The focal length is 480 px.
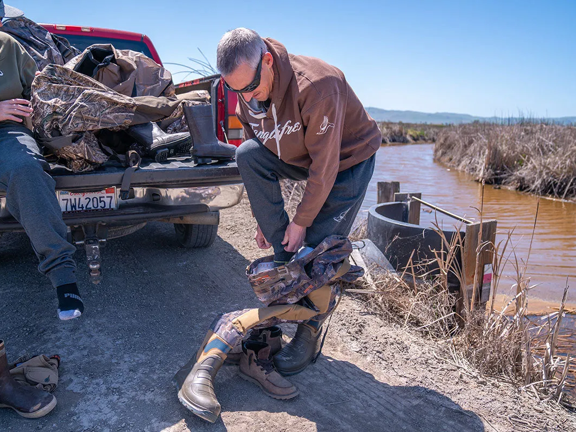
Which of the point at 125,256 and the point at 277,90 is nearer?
the point at 277,90

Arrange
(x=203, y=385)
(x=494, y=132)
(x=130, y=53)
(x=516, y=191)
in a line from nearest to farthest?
(x=203, y=385)
(x=130, y=53)
(x=516, y=191)
(x=494, y=132)

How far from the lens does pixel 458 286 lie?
12.9 feet

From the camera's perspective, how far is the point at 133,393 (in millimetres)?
2330

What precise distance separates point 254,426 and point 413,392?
2.98 ft

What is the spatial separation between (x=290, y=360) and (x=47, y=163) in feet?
5.77

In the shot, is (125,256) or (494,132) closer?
(125,256)

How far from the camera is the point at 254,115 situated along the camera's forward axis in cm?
245

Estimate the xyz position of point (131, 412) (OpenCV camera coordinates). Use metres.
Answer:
(-0.71, 0.89, 2.19)

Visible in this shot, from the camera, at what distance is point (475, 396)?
257cm

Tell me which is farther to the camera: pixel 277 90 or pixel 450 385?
pixel 450 385

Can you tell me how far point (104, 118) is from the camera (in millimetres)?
2951

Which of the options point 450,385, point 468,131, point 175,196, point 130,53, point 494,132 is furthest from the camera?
point 468,131

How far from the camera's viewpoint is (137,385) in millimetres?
2391

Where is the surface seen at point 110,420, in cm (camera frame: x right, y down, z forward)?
(-79, 91, 213)

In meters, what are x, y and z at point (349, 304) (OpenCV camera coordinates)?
(0.46, 0.66, 3.60)

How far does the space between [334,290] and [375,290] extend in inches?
43.4

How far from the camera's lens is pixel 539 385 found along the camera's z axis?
2.80 m

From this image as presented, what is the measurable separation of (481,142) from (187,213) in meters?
12.9

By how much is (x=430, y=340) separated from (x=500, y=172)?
10.7 meters

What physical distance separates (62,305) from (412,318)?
234 centimetres

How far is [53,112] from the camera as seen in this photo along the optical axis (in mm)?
2855

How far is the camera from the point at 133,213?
304 cm
